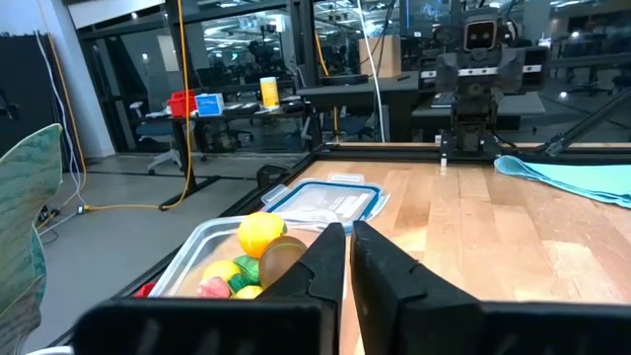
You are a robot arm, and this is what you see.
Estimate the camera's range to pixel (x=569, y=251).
approx. 0.38 m
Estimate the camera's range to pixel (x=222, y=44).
approx. 3.78 m
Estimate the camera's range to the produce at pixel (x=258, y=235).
approx. 0.35 m
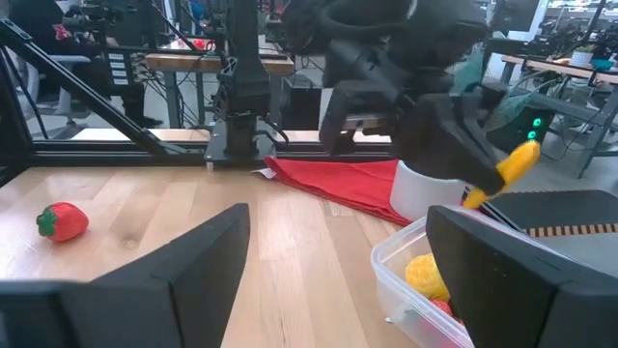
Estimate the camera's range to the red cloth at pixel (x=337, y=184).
approx. 0.53 m
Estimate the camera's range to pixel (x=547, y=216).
approx. 2.02 m
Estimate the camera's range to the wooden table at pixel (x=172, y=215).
approx. 0.43 m
